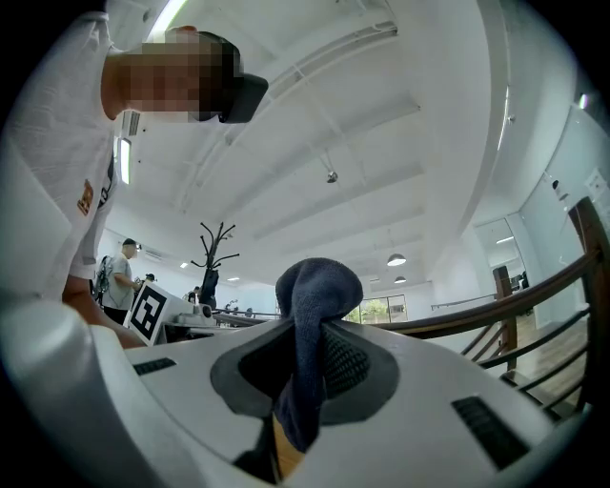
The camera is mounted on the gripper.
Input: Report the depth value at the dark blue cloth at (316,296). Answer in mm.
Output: 105
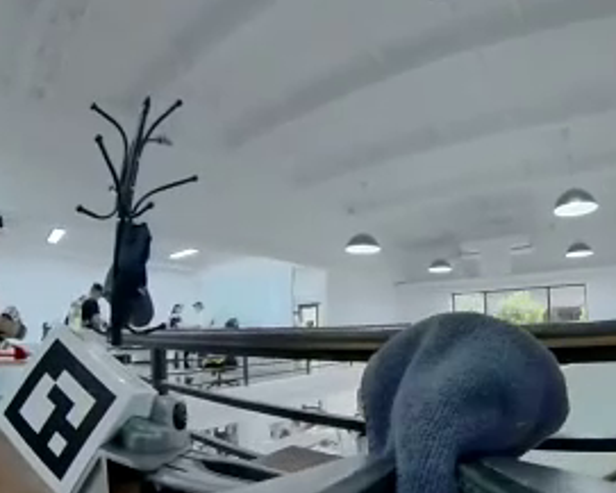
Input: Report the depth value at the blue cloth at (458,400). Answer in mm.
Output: 88
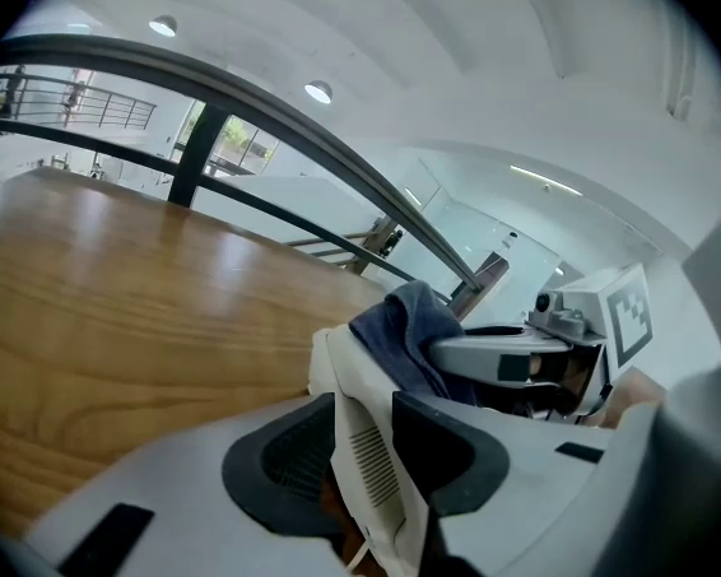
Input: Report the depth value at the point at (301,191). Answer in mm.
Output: 1977
